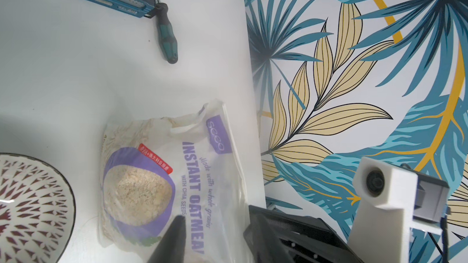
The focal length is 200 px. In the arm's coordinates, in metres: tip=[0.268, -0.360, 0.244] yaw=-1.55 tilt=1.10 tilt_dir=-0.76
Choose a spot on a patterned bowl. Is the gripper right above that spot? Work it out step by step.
Patterned bowl: pixel (7, 200)
Going straight down, the gripper lands at: (77, 190)
Gap right in the image ≈ -0.040 m
Gap up in the image ≈ -0.007 m
Image right, in the arm's axes = (cos(yaw), sin(yaw)) = (cos(-1.55), sin(-1.55)) = (0.021, -1.000)
Image up, in the arm's axes = (-sin(yaw), cos(yaw)) = (1.000, 0.021)
Move = gap right × image right + gap up × image up = -0.040 × (0.021, -1.000) + (-0.007) × (1.000, 0.021) = (-0.008, 0.040) m
Target = tip + move = (0.268, -0.360) + (-0.008, 0.040) = (0.260, -0.320) m
Length of the move = √((-0.008)² + 0.040²) = 0.041 m
Lined up (within 0.02 m)? 0.041 ≥ 0.02, so no
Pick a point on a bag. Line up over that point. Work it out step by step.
Bag: pixel (171, 172)
Going straight down, the gripper lands at: (77, 190)
Gap right in the image ≈ 0.037 m
Gap up in the image ≈ 0.017 m
Image right, in the arm's axes = (cos(yaw), sin(yaw)) = (cos(-1.55), sin(-1.55)) = (0.021, -1.000)
Image up, in the arm's axes = (-sin(yaw), cos(yaw)) = (1.000, 0.021)
Move = gap right × image right + gap up × image up = 0.037 × (0.021, -1.000) + 0.017 × (1.000, 0.021) = (0.018, -0.037) m
Target = tip + move = (0.268, -0.360) + (0.018, -0.037) = (0.286, -0.397) m
Length of the move = √(0.018² + (-0.037)²) = 0.041 m
Lined up already (within 0.02 m)? 0.041 ≥ 0.02, so no
